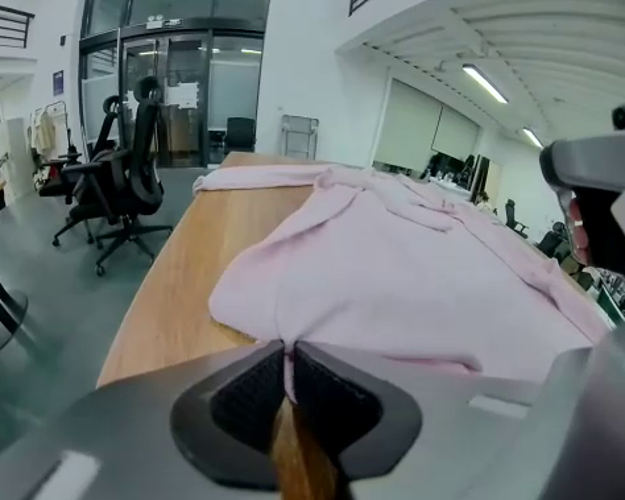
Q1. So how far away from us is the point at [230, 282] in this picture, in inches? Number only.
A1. 6

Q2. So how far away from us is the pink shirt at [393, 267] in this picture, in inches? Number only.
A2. 8

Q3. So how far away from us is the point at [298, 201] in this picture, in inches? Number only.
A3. 13

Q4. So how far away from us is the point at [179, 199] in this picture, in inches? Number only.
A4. 81

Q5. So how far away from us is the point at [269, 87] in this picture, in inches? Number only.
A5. 105

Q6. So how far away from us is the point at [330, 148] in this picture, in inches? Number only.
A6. 139

